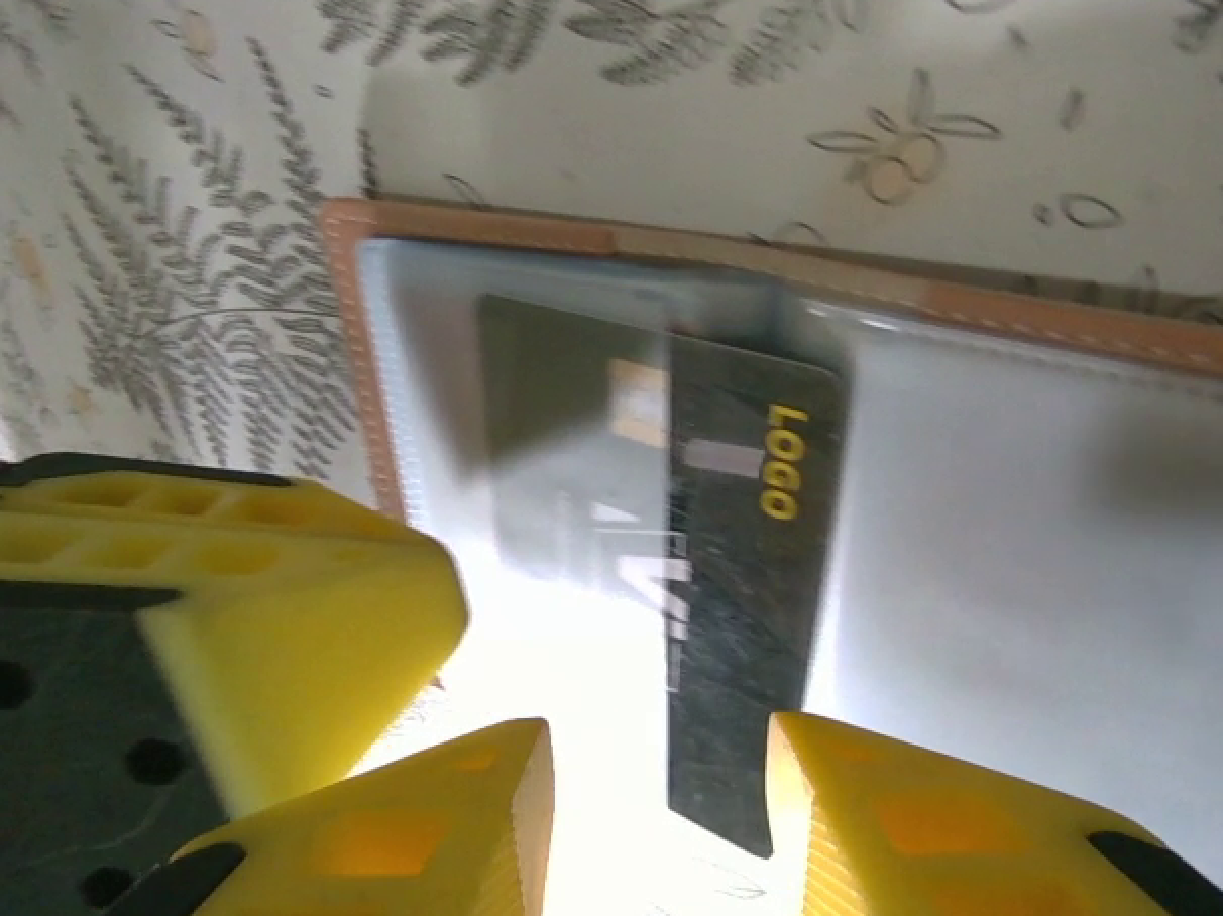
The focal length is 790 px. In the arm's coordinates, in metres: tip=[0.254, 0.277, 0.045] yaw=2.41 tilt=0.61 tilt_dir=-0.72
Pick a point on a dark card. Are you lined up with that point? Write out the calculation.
Dark card: pixel (751, 576)
Spot straight below the gripper: (756, 644)
Offset right in the image ~ -0.001 m
Offset up in the image ~ 0.011 m
Image right, in the arm's axes = (cos(yaw), sin(yaw)) = (cos(2.41), sin(2.41)) = (-0.744, 0.668)
Image up, in the arm's axes = (-sin(yaw), cos(yaw)) = (-0.668, -0.744)
Move = offset right * image right + offset up * image up = -0.001 * (-0.744, 0.668) + 0.011 * (-0.668, -0.744) = (-0.007, -0.009) m
New position = tip + move = (0.254, 0.277) + (-0.007, -0.009) = (0.247, 0.268) m
Distance to move = sqrt((-0.007)**2 + (-0.009)**2) = 0.011 m
Lined up (within 0.02 m)? 0.011 < 0.02, so yes
